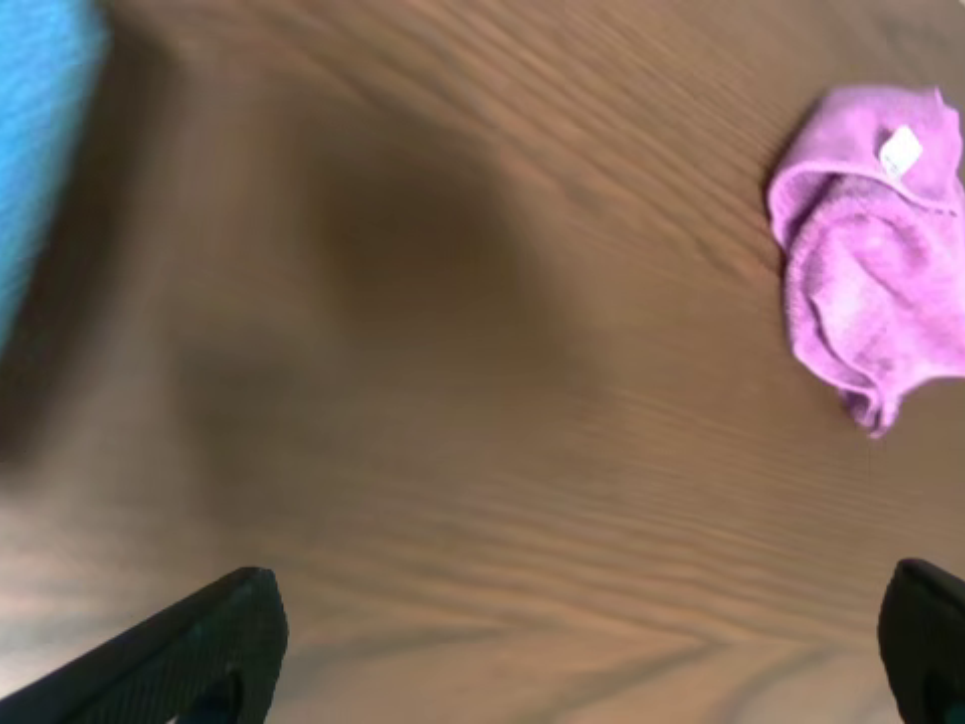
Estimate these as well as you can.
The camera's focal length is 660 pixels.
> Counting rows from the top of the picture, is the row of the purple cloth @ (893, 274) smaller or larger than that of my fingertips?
smaller
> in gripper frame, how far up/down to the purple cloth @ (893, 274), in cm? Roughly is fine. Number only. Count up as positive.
-4
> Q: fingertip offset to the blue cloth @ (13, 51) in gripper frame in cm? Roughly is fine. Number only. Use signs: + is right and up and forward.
[-10, 7, 6]
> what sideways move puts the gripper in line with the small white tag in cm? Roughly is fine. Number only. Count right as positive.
19
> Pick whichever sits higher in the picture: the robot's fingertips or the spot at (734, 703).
the robot's fingertips
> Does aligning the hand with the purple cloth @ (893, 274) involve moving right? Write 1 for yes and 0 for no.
1
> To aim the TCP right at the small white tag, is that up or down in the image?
up
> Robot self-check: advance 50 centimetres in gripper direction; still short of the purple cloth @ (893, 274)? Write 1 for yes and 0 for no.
0
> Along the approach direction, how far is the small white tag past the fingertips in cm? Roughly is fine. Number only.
31
